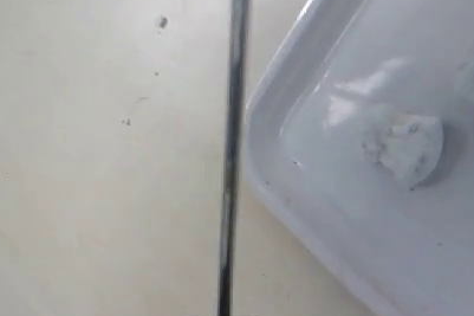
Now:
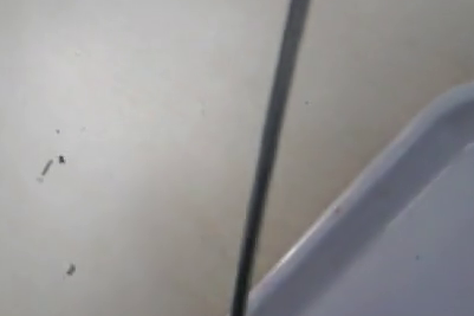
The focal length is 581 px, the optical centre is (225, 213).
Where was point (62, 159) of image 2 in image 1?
out of view
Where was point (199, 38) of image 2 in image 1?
out of view
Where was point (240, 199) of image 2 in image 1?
out of view
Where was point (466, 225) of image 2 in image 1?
out of view
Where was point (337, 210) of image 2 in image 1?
out of view
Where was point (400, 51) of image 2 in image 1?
out of view
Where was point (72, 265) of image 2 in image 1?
[165, 18]
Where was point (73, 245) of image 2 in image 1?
out of view
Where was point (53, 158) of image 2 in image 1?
out of view
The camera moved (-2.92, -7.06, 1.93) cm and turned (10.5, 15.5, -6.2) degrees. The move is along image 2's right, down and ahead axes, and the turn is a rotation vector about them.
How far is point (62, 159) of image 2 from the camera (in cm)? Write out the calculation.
Match in image 1: out of view, so can't triangulate
Depth ≈ 26.2 cm
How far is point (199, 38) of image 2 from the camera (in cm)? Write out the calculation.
Match in image 1: out of view, so can't triangulate
Depth ≈ 24.2 cm
